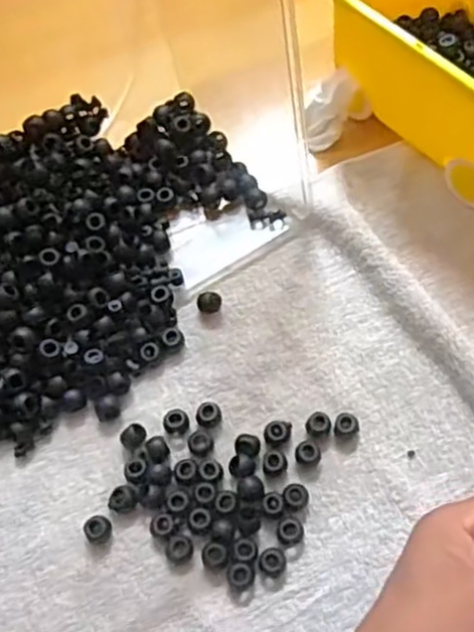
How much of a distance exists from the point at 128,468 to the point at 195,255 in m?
0.15

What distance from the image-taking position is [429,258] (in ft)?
1.56

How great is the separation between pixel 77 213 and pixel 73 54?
111 millimetres

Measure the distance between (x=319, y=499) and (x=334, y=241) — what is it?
173 millimetres

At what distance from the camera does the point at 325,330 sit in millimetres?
458

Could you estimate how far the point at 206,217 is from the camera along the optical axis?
502mm

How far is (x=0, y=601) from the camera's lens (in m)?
0.40

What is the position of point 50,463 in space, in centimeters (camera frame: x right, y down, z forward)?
(-11.1, 8.9, 43.0)

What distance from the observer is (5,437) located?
0.43 metres

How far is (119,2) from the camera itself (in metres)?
0.49

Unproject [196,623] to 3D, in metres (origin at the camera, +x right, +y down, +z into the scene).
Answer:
(-0.022, 0.168, 0.384)

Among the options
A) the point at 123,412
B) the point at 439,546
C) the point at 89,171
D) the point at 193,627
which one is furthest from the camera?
the point at 89,171

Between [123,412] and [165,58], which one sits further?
[165,58]

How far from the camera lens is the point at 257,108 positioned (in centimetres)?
55.3

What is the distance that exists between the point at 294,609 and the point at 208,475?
3.46 inches

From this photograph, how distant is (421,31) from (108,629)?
476mm

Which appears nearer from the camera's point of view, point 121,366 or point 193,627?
point 193,627

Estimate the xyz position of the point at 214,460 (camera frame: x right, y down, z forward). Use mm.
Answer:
(-13, 85, 416)

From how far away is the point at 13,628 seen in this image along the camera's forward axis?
391 mm

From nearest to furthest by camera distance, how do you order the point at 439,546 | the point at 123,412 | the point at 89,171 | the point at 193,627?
the point at 439,546 → the point at 193,627 → the point at 123,412 → the point at 89,171

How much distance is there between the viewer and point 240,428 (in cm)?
43.1

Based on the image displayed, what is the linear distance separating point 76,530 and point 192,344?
132 mm

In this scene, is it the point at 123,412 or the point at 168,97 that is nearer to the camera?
the point at 123,412
